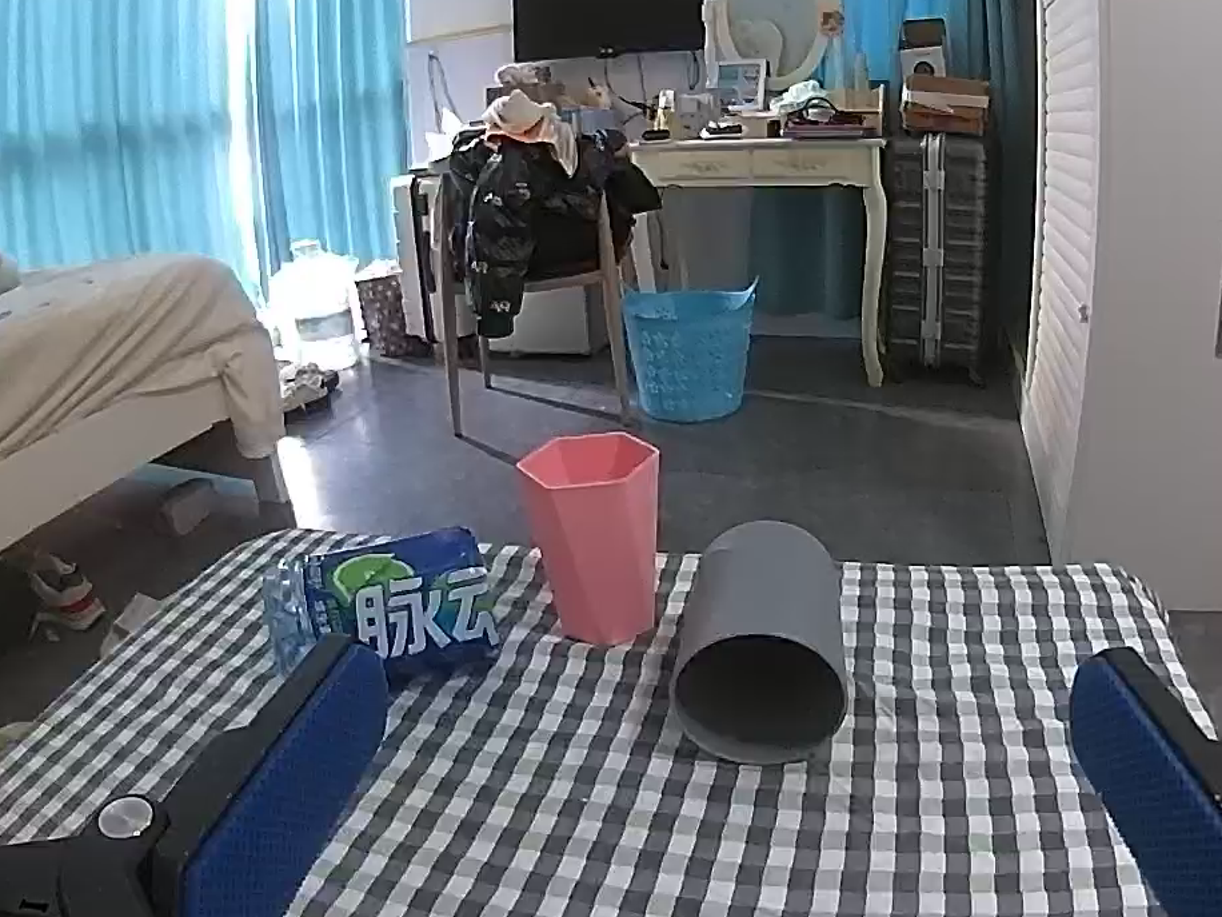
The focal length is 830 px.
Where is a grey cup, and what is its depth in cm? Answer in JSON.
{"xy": [761, 658], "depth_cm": 38.3}
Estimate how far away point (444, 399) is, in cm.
235.9
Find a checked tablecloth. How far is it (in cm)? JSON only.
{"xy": [733, 912], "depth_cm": 25.2}
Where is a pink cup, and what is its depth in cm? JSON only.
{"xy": [591, 533], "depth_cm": 38.4}
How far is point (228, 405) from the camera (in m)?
1.519
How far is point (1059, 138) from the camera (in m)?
1.506
